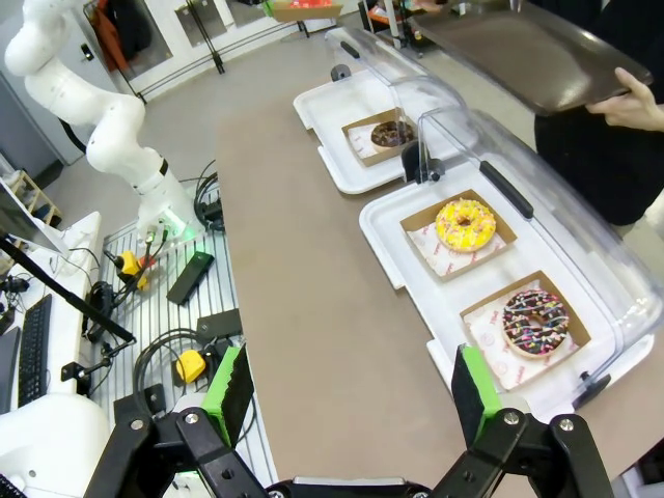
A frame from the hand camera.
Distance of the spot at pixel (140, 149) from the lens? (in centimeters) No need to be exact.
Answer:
84
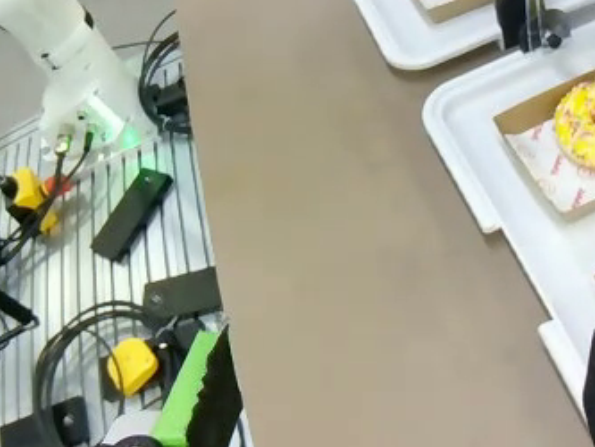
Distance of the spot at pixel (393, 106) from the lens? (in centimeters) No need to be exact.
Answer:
68
